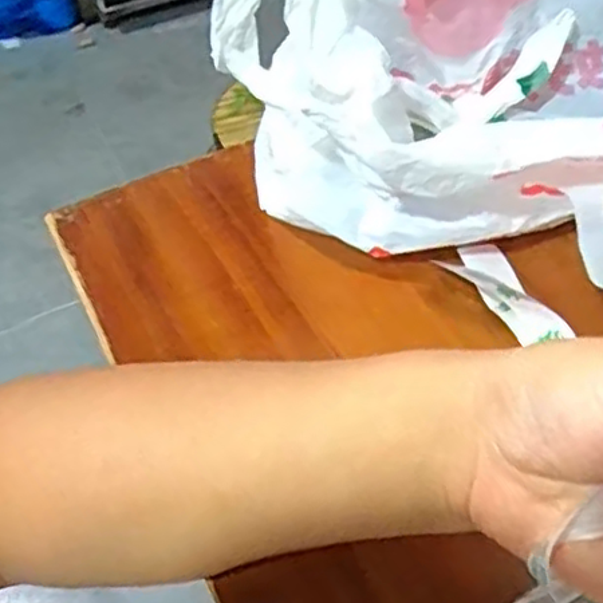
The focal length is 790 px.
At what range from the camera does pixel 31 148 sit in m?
1.539

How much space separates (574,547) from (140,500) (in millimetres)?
149

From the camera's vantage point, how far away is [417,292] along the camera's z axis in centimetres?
41.7

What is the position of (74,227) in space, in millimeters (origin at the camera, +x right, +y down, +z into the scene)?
(-126, -41, 445)

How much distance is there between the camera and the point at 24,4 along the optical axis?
5.732ft

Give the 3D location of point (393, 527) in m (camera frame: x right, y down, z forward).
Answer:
(0.032, 0.078, 0.269)

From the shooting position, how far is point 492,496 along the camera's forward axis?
234 mm

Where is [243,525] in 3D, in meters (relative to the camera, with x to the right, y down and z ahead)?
(-0.021, 0.081, 0.282)

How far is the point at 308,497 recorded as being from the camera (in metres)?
0.268

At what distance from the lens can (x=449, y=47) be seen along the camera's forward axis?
16.68 inches

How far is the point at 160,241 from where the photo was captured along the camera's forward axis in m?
0.437

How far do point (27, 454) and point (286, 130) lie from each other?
0.212 m

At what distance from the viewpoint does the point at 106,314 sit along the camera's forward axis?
0.407m

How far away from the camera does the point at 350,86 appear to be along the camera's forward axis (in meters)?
0.356

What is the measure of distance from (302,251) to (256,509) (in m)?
0.191
